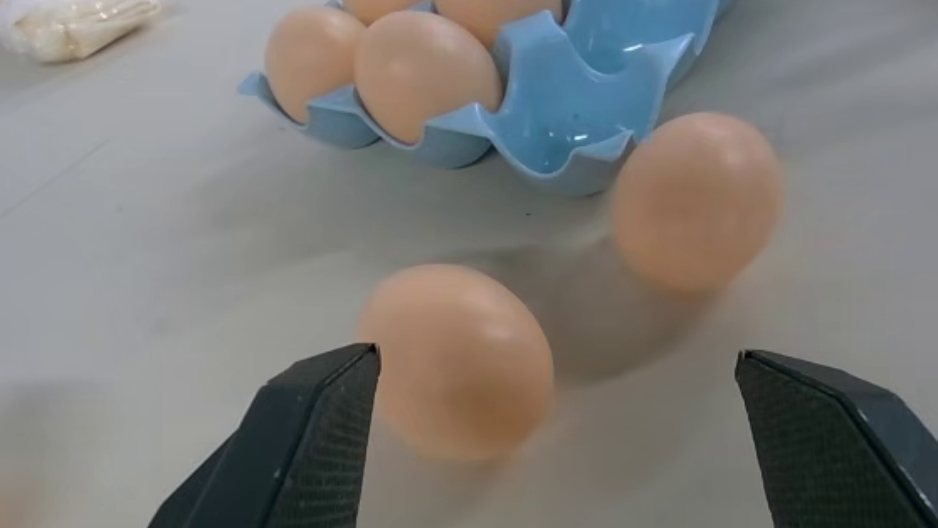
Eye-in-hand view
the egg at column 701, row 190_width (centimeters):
4.5
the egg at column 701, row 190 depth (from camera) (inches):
6.2
